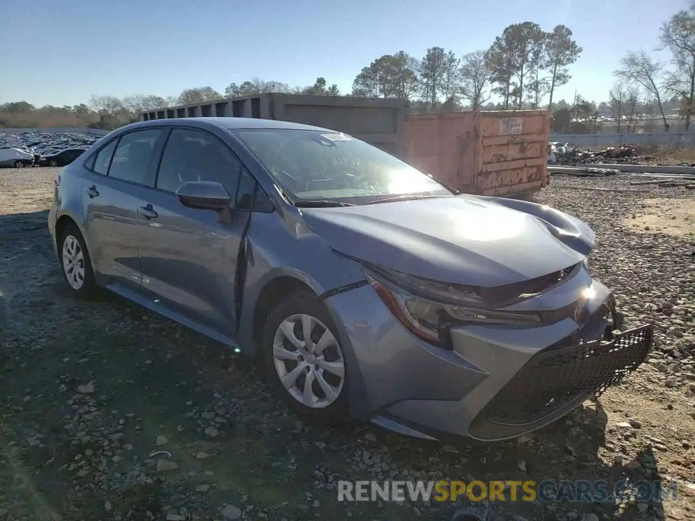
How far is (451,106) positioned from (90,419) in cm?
7706

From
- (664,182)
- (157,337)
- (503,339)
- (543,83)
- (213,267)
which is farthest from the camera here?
(543,83)

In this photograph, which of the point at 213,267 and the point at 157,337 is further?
the point at 157,337

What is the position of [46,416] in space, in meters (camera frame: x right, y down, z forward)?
(-1.69, 0.88, 2.96)

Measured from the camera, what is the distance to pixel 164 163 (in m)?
3.84

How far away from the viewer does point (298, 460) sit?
2.61m

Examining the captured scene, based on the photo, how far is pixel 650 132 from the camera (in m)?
56.2

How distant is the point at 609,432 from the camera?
2.87 m

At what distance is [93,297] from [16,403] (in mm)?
1764

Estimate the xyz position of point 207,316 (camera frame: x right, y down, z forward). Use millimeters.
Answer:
(-902, 358, 3381)

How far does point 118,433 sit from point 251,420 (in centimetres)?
70

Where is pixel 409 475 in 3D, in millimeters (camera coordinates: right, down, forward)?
(297, 1029, 2514)

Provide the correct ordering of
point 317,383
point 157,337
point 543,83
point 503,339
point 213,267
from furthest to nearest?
1. point 543,83
2. point 157,337
3. point 213,267
4. point 317,383
5. point 503,339

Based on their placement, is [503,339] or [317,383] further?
[317,383]

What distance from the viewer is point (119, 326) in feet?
13.9

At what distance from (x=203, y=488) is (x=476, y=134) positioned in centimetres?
890

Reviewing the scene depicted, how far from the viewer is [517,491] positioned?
7.96ft

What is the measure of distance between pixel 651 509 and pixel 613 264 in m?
4.42

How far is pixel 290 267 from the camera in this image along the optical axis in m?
2.76

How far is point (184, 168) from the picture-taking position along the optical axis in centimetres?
369

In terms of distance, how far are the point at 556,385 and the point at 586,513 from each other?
0.57 metres

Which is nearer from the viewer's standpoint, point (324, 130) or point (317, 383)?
point (317, 383)

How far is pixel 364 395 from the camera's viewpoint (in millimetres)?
2502
